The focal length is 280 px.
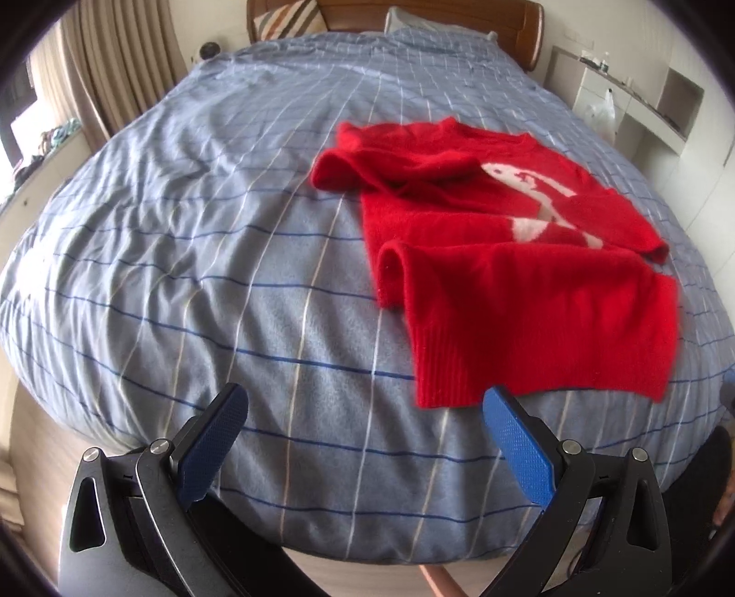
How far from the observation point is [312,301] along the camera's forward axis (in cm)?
18.9

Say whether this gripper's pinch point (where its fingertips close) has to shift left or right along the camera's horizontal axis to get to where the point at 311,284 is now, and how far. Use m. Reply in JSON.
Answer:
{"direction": "left", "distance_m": 0.036}

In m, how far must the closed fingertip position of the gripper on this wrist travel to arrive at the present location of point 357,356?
0.042

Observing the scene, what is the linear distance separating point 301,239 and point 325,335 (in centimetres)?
8.5

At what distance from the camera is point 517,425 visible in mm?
78

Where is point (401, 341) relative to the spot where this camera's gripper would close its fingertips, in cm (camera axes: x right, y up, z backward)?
(2.3, 1.2, -4.4)

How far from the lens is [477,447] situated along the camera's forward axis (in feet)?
0.513

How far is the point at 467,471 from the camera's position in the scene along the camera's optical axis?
0.507 feet

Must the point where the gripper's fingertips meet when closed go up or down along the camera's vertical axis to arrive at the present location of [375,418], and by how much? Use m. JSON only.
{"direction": "down", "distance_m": 0.034}

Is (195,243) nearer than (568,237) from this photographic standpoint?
No

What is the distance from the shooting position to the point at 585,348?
162 millimetres

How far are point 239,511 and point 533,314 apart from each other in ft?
0.802

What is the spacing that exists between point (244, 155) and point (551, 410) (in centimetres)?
40.6

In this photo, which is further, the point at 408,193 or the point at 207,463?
the point at 408,193

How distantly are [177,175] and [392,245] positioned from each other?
1.036 ft

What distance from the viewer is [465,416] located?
0.159 metres

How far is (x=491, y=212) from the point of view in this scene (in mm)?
227

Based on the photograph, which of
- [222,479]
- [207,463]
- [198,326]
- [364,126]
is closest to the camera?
[207,463]

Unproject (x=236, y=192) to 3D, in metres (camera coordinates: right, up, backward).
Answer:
(-0.130, 0.115, -0.255)

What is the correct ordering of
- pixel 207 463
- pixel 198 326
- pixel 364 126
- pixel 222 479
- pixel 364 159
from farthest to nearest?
pixel 364 126, pixel 364 159, pixel 198 326, pixel 222 479, pixel 207 463

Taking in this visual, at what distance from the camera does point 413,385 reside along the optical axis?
165mm

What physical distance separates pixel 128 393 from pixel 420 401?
0.205 meters

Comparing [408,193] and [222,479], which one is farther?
[408,193]

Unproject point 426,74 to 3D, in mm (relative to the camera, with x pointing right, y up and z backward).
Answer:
(180, 659, -599)

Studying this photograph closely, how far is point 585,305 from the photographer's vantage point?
6.77 inches

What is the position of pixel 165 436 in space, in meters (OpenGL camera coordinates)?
(-0.139, -0.092, -0.147)

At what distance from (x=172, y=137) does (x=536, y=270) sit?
57.3cm
